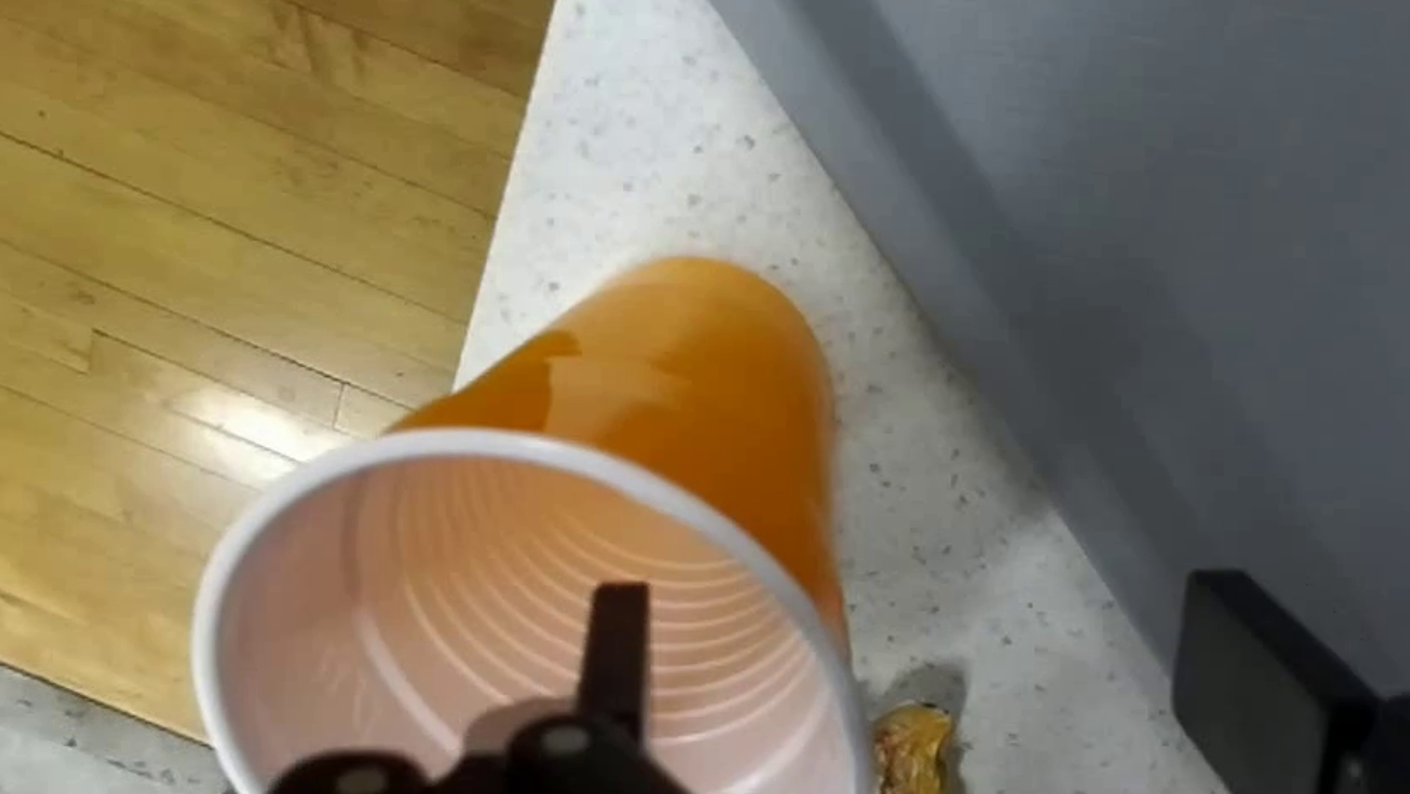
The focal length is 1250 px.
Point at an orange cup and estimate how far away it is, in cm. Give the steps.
Pixel: (620, 463)
Endpoints: (252, 505), (835, 575)
Size in the image = √((835 - 252)² + (575 - 505)²) = 587 px
Real size ≈ 7.2 cm
Distance = focal length × real size / size in the image = 1250 × 7.2 / 587 = 15.3 cm
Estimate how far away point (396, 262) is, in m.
1.220
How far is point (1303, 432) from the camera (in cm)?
24.3
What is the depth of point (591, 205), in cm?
25.1
